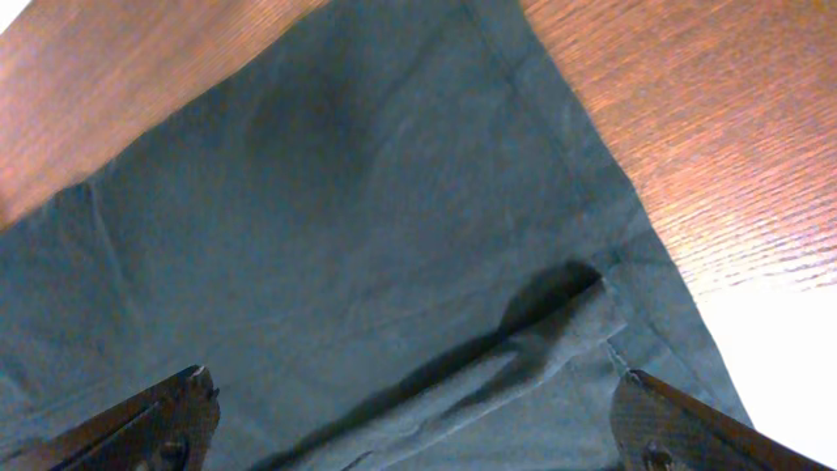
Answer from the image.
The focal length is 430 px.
| the shirt at <327, 224> left/right of gripper | left |
| the shirt at <327, 224> along-axis offset from the gripper tips | 18.4 cm |
